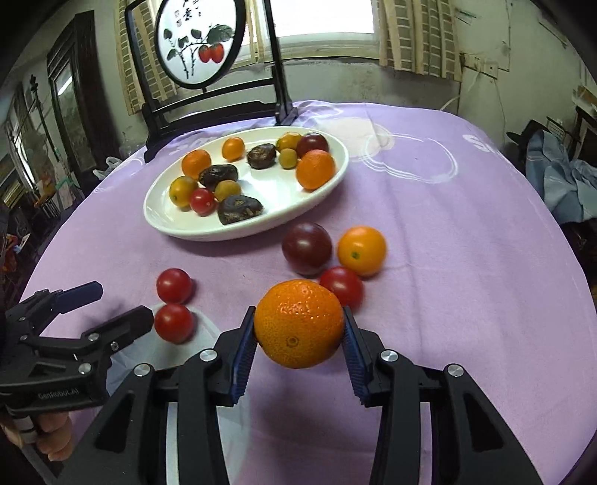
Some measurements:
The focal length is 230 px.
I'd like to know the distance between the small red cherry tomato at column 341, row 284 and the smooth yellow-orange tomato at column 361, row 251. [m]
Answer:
0.028 m
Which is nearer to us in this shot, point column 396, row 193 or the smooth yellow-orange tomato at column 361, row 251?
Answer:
The smooth yellow-orange tomato at column 361, row 251
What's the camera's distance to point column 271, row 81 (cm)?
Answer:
34.5 cm
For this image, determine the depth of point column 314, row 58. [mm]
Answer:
724 mm
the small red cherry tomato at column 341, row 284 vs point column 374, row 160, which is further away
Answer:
Point column 374, row 160
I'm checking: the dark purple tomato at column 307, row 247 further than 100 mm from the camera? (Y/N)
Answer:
Y
